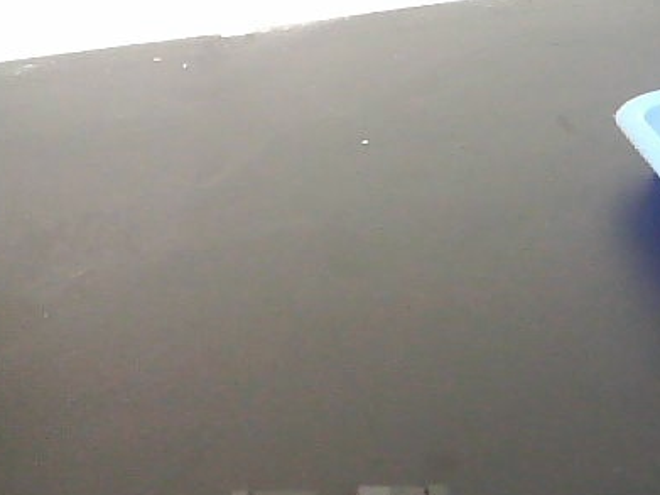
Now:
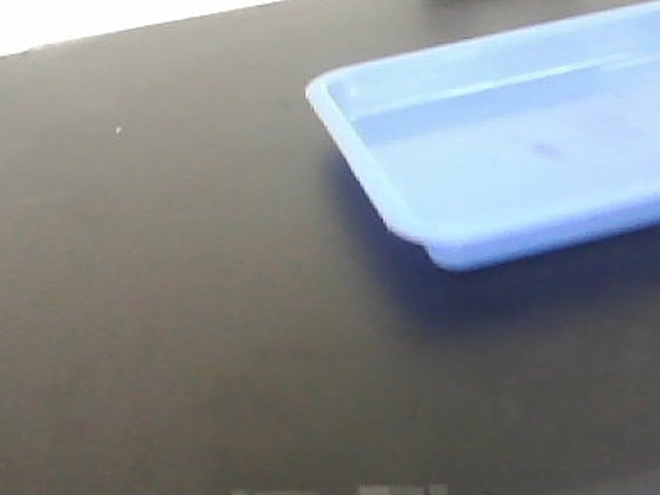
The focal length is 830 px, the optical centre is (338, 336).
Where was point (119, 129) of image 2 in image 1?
[365, 140]
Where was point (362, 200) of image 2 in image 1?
out of view
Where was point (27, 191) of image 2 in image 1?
[265, 212]
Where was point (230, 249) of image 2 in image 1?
[530, 327]
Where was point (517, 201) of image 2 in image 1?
out of view
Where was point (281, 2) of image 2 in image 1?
out of view
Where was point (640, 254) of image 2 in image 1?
out of view
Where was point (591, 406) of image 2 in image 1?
out of view
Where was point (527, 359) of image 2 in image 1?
out of view
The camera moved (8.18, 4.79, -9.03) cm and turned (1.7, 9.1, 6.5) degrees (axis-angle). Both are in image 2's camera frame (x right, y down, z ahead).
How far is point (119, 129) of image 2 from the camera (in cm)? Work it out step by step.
Match in image 1: (365, 140)
Lens distortion: small
Without the rotation = (365, 140) rotated by (-1.7, -9.1, -6.5) degrees = (212, 170)
Disparity in x = 212 - 119 = 93 px
Pixels from centre = 212 - 338 = -126 px
Depth = (focal length * move right - pixels from centre * move ahead) / disparity = (830 * 8.18 - (-126) * (-9.03)) / 93 = (6789.4 - 1137.78) / 93 = 5651.62 / 93 = 60.8 cm
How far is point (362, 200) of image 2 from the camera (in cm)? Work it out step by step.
Match in image 1: out of view, so can't triangulate
Depth by eye: about 47.4 cm
